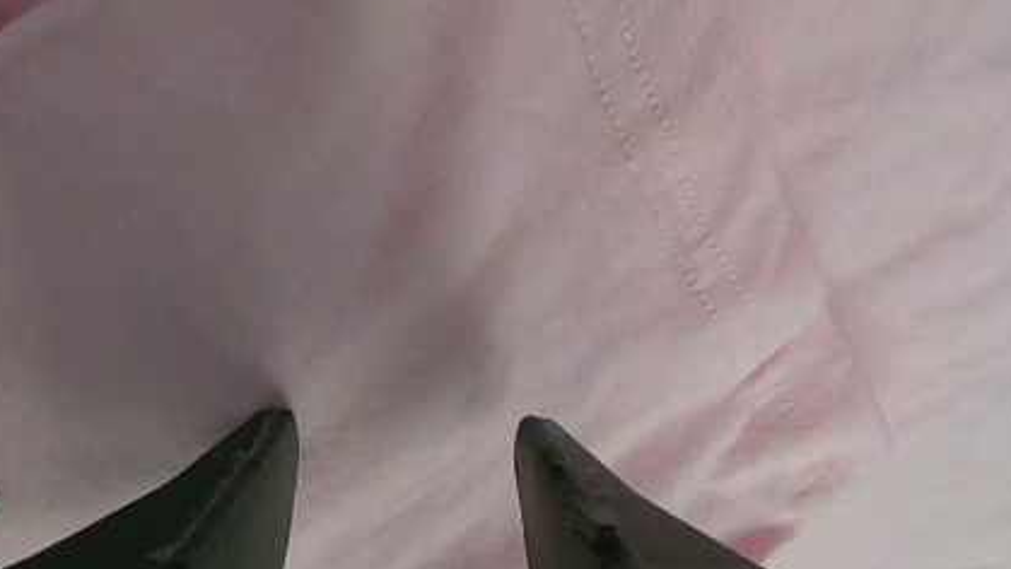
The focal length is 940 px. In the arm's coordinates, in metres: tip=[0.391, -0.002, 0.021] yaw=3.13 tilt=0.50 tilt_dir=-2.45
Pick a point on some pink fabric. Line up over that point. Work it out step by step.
Pink fabric: at (684, 90)
Going straight down, the gripper lands at: (380, 405)
Gap right in the image ≈ 0.050 m
Gap up in the image ≈ 0.049 m
Image right, in the arm's axes = (cos(yaw), sin(yaw)) = (cos(3.13), sin(3.13)) = (-1.000, 0.012)
Image up, in the arm's axes = (-sin(yaw), cos(yaw)) = (-0.012, -1.000)
Move = gap right × image right + gap up × image up = 0.050 × (-1.000, 0.012) + 0.049 × (-0.012, -1.000) = (-0.051, -0.048) m
New position = tip + move = (0.391, -0.002) + (-0.051, -0.048) = (0.340, -0.050) m
Distance to move = √((-0.051)² + (-0.048)²) = 0.070 m
Lined up to begin with (within 0.02 m)? 0.070 ≥ 0.02, so no
